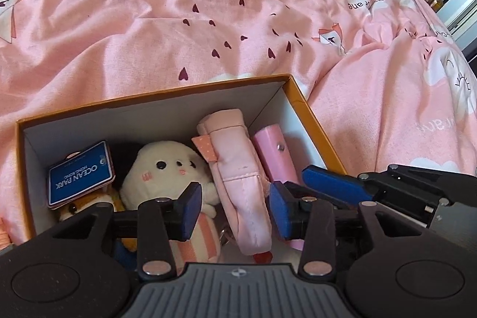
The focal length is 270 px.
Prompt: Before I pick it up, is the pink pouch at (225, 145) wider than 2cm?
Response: Yes

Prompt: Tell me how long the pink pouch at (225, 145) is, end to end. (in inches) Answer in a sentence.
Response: The real-world length of the pink pouch at (225, 145) comes to approximately 4.6in.

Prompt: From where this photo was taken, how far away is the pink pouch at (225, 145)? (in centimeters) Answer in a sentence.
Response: The pink pouch at (225, 145) sits 20.6cm from the camera.

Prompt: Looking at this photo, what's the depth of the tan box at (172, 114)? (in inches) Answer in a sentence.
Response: The distance between the lens and the tan box at (172, 114) is 7.8in.

